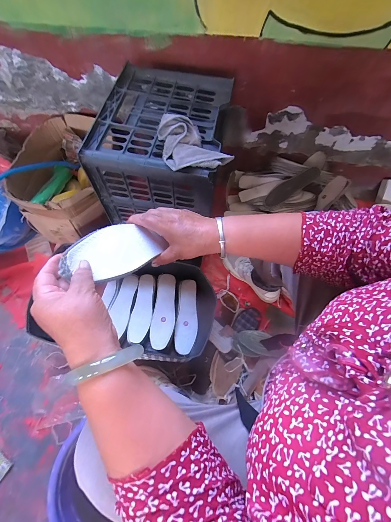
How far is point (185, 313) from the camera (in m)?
0.727
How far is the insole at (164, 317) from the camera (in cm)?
72.8
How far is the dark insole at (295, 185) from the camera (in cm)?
89.4
